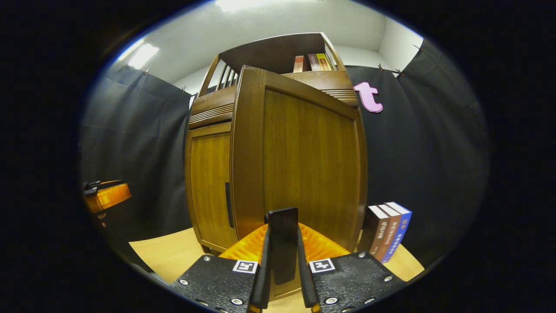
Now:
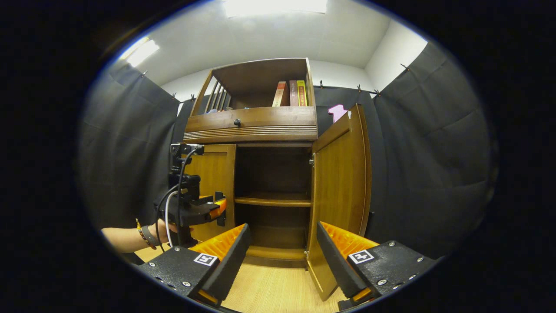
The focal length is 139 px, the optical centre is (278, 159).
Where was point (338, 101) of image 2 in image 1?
[362, 79]
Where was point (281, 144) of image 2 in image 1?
hidden
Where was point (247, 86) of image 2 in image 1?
[260, 67]
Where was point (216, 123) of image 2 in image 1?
[225, 99]
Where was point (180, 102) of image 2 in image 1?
[191, 95]
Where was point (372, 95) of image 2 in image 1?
[394, 74]
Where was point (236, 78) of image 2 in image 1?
[246, 58]
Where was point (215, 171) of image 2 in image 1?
[226, 156]
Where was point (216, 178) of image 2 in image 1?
[228, 166]
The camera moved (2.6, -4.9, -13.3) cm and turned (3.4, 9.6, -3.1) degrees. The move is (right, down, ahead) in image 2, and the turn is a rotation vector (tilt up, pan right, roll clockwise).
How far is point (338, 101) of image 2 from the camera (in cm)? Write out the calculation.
Same point in image 1: (362, 79)
Lens distortion: too large to triangulate
Estimated depth: about 100.2 cm
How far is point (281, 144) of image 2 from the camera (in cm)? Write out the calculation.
Same point in image 1: hidden, so can't triangulate
Estimated depth: about 49.2 cm
